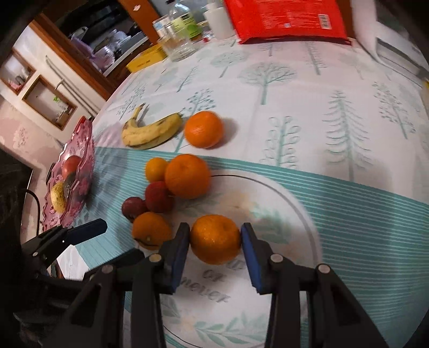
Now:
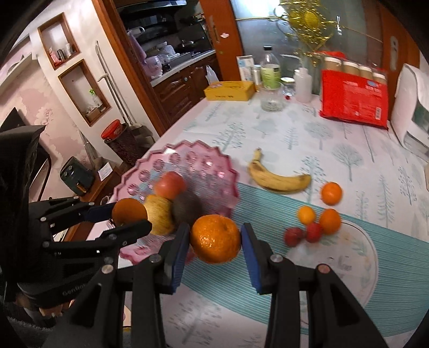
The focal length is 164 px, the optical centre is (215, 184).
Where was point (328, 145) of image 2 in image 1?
[235, 69]
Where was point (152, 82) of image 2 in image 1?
[105, 71]
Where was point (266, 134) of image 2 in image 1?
[162, 85]
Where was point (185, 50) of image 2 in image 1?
[137, 31]
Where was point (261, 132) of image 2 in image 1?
[158, 85]
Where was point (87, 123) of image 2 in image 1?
[58, 128]
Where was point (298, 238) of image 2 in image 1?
[131, 205]
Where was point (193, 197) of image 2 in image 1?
[74, 175]
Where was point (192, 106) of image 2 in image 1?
hidden
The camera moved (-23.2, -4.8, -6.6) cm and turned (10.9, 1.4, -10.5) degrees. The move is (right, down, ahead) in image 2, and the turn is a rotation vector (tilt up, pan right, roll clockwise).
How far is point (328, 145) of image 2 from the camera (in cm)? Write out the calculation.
In image 1: (235, 69)
Lens distortion: too large to triangulate
Estimated depth ≈ 34.5 cm
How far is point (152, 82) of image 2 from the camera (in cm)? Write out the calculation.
In image 1: (105, 71)
Lens distortion: too large to triangulate
Estimated depth ≈ 108.3 cm
